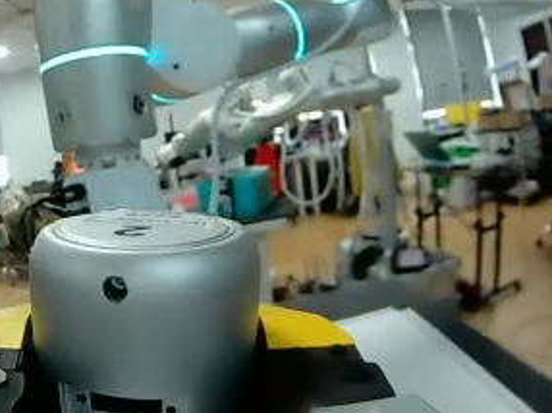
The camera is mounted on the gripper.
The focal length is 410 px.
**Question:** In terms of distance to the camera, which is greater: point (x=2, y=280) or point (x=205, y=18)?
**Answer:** Point (x=2, y=280) sits farther back.

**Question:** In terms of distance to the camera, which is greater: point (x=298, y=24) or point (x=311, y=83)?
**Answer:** Point (x=311, y=83) sits farther back.

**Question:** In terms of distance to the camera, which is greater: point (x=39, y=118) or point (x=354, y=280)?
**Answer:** Point (x=39, y=118) sits farther back.

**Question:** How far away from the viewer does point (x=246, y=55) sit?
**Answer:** The camera is 0.48m from point (x=246, y=55).

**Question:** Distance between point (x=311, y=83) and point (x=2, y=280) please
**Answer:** Straight line: 3.46m.

